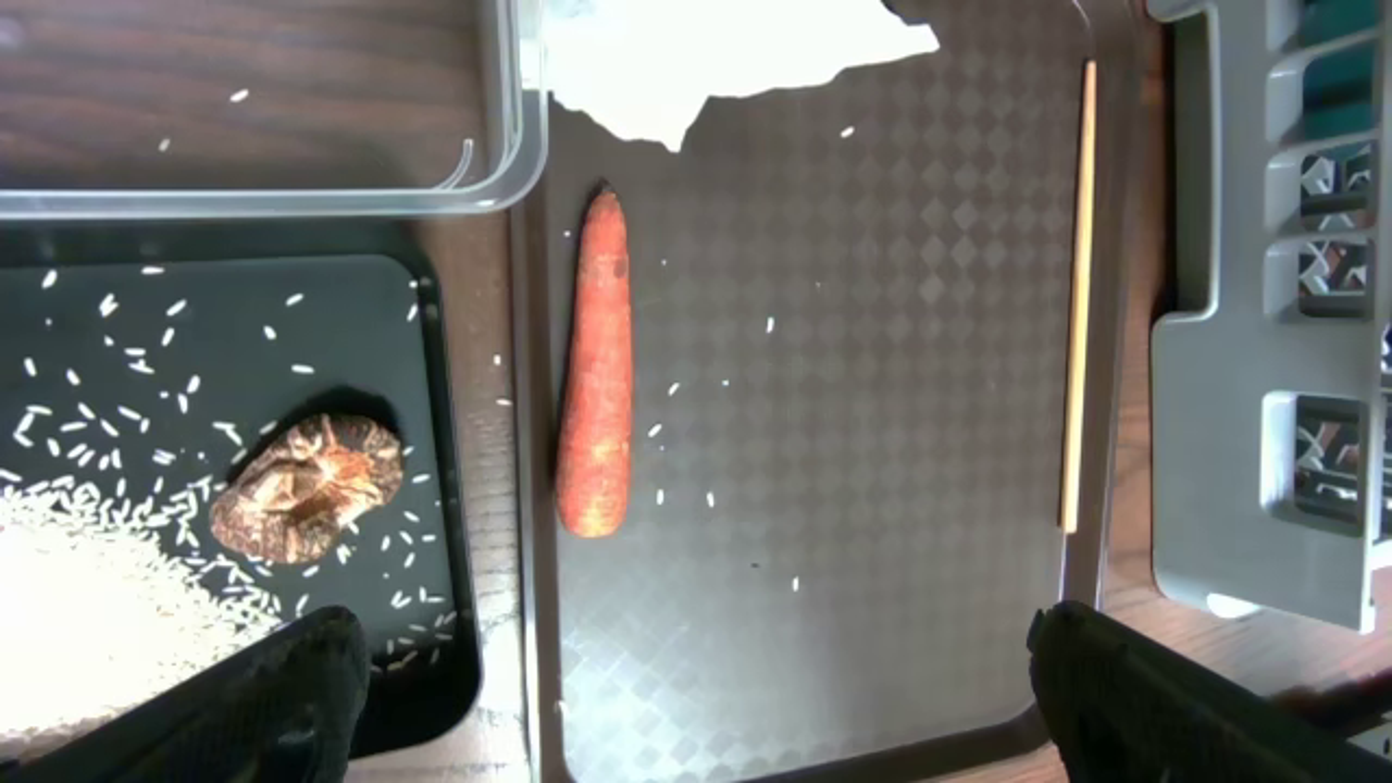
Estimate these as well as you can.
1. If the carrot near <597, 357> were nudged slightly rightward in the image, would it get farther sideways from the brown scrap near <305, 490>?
yes
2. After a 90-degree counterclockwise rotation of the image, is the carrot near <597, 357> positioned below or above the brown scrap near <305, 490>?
above
